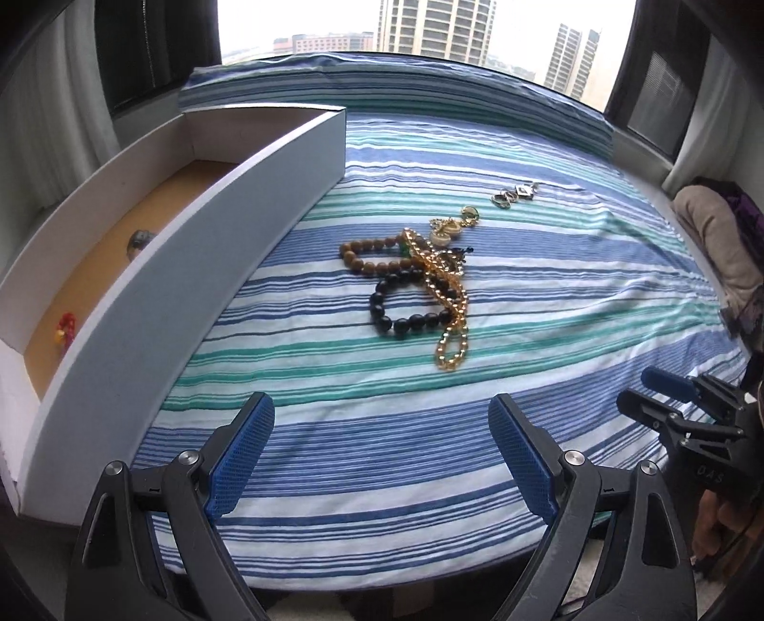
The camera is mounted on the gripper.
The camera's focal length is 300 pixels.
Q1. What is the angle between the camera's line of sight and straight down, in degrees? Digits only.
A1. 35

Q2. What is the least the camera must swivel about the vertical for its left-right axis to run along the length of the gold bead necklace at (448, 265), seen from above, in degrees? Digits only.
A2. 78

